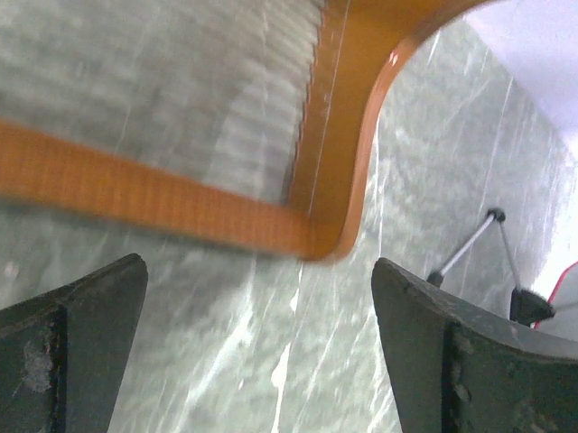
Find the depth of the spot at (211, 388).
Approximately 17.5 centimetres.
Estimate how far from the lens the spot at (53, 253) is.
Approximately 12.9 centimetres.
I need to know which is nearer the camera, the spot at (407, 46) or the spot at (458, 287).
The spot at (407, 46).
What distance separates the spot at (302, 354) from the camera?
Approximately 21.6 centimetres.
